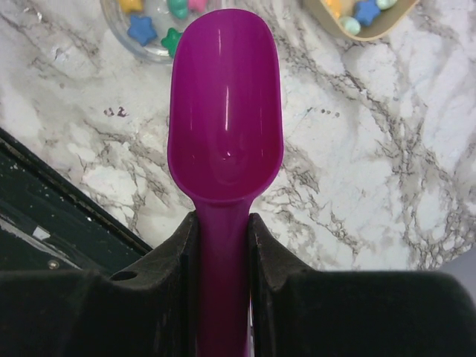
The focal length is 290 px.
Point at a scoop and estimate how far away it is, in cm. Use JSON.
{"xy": [225, 154], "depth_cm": 15.8}
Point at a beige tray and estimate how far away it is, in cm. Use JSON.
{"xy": [390, 16], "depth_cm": 26.1}
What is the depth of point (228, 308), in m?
0.127
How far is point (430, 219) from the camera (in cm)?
44.3
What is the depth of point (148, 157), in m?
0.310
